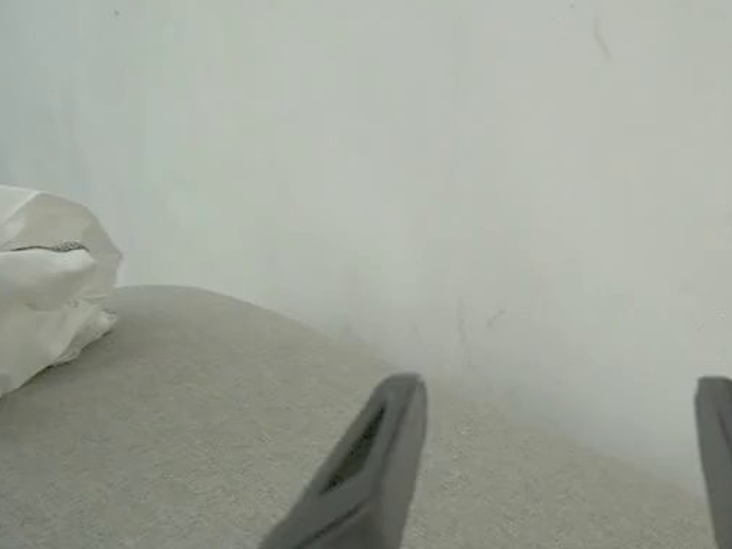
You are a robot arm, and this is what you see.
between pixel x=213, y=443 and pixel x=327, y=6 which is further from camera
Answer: Pixel x=327, y=6.
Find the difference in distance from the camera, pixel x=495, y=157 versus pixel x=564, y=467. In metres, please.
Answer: 0.160 m.
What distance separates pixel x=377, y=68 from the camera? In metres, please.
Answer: 0.612 m.
